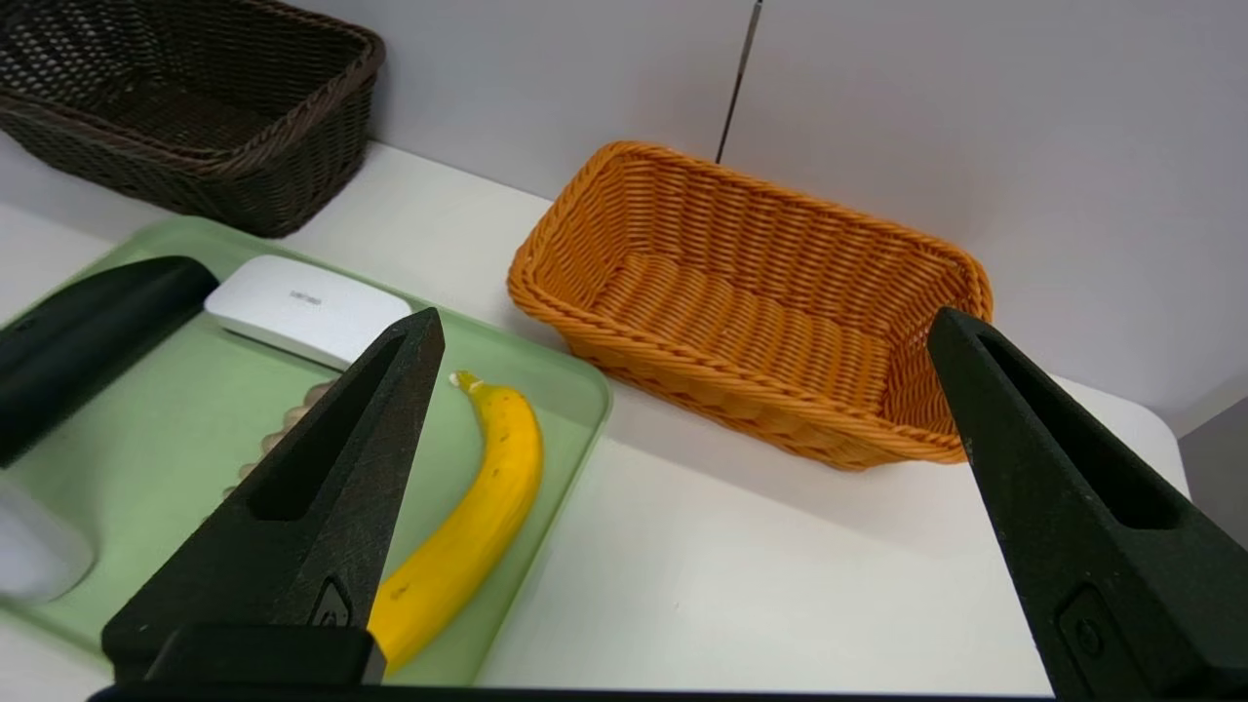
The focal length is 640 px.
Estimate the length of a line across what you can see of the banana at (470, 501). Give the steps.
Actual span ≈ 15.3 cm
Endpoints: (420, 649), (510, 387)
Apparent span = √((510 − 420)² + (649 − 387)²) = 277 px
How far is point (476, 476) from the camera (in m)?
0.388
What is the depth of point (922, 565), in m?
0.388
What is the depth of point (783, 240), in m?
0.482
